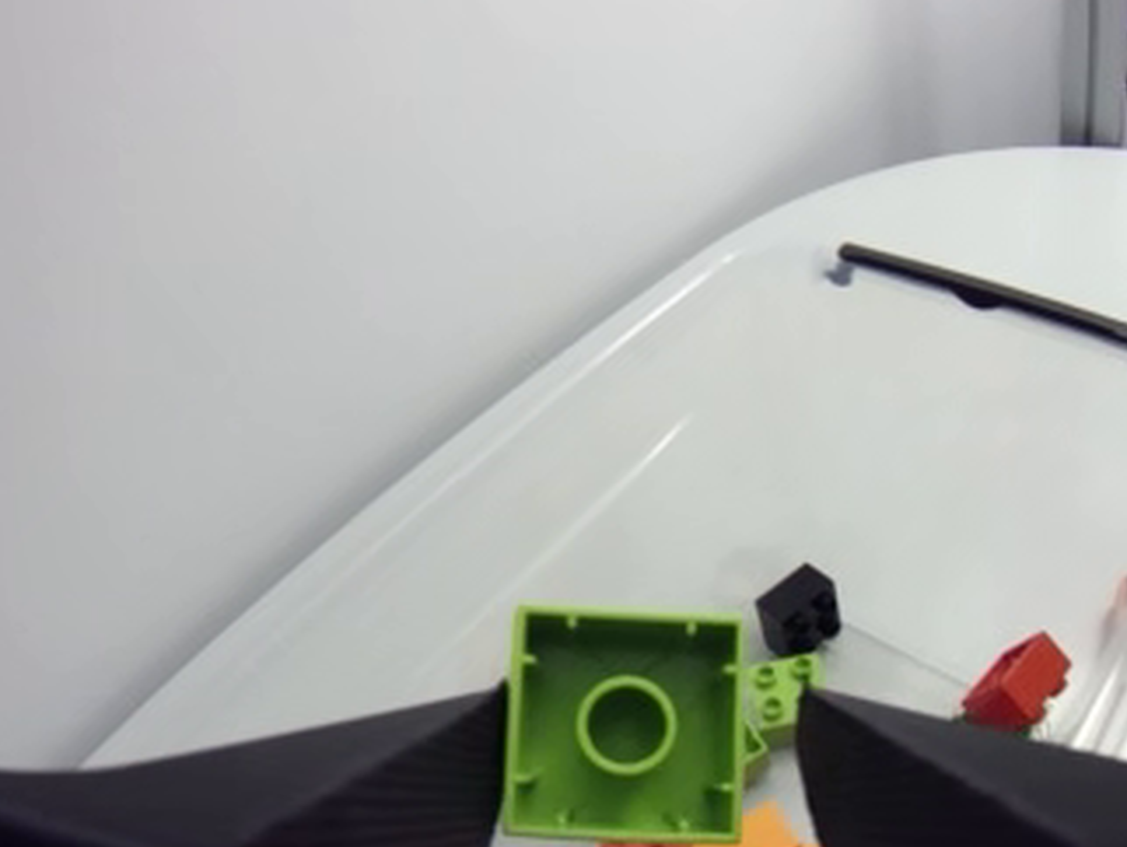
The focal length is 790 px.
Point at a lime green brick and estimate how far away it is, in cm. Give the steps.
Pixel: (624, 722)
Edges: (621, 837), (633, 613)
Size in the image = √((633 − 621)² + (837 − 613)²) = 224 px
True size ≈ 3.4 cm
Distance from the camera = focal length × true size ÷ size in the image = 790 × 3.4 ÷ 224 = 12.0 cm
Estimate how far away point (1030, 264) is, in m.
0.55
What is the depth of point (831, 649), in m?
0.35
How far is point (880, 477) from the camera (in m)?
0.29
